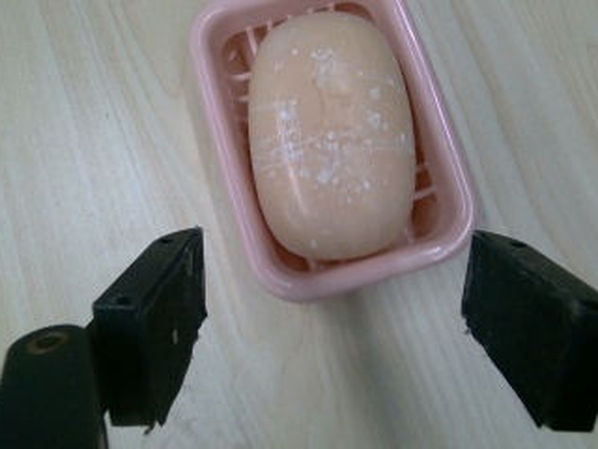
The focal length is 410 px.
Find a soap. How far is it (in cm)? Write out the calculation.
Location: (329, 109)
Opposite edges: (251, 143), (411, 128)
Size in the image = √((411 − 251)² + (143 − 128)²) = 161 px
Real size ≈ 5.5 cm
Distance from the camera = focal length × real size ÷ size in the image = 410 × 5.5 ÷ 161 = 14.0 cm
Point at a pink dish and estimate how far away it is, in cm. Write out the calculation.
Location: (232, 25)
Opposite edges: (222, 164), (442, 98)
Size in the image = √((442 − 222)² + (164 − 98)²) = 230 px
Real size ≈ 8.5 cm
Distance from the camera = focal length × real size ÷ size in the image = 410 × 8.5 ÷ 230 = 15.2 cm
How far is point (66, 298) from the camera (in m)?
0.176
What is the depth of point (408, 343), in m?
0.169
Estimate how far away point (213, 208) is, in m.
0.179
